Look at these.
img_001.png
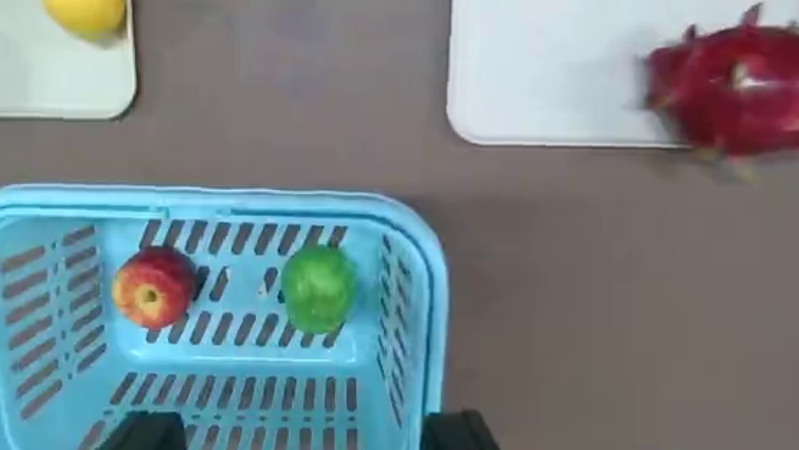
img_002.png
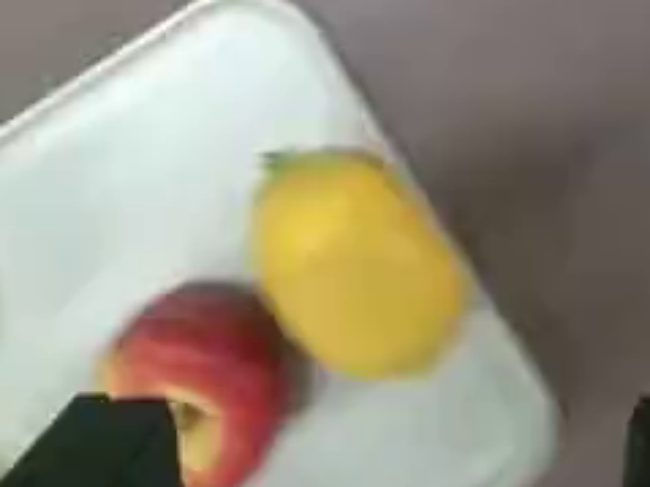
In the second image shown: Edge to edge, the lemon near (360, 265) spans 68 mm.
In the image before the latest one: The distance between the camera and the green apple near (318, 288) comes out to 461 mm.
